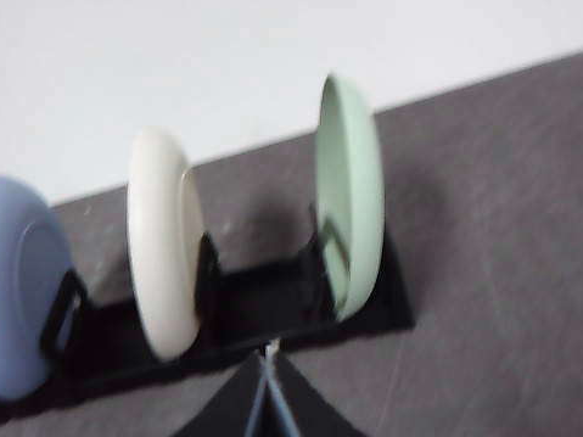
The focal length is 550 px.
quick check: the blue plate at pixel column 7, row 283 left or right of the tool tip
left
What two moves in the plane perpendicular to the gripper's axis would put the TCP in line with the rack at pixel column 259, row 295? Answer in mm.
left by 8 millimetres, down by 156 millimetres
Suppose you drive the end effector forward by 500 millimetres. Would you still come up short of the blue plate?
no
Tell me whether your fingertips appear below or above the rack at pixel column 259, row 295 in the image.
below
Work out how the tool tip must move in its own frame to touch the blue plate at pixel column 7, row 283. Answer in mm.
left by 201 millimetres, down by 98 millimetres, forward by 275 millimetres
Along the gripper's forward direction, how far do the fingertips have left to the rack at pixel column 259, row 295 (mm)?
approximately 376 millimetres
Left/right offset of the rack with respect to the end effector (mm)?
left by 8 millimetres
